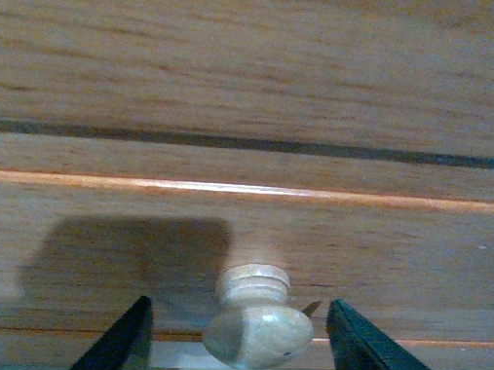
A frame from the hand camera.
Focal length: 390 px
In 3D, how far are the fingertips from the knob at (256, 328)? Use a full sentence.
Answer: Measured at the fingertips, my distance to the knob at (256, 328) is 18 mm.
